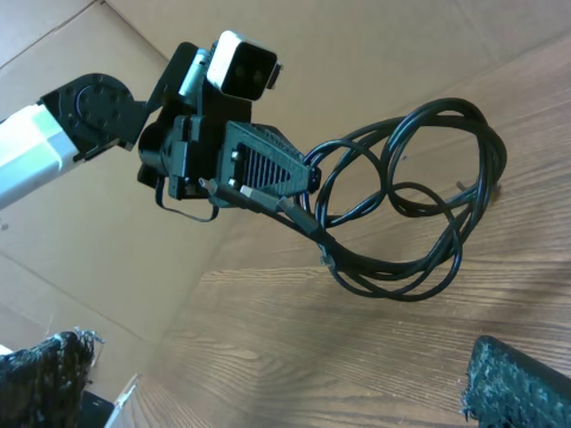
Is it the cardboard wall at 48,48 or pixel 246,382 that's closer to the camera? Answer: Pixel 246,382.
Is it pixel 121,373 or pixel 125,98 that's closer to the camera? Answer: Pixel 125,98.
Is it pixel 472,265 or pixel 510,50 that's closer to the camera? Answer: Pixel 472,265.
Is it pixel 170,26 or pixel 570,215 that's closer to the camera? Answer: Pixel 570,215.
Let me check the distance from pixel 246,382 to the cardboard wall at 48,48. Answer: 91.2cm.
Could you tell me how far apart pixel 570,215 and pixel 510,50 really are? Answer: 35.6cm.
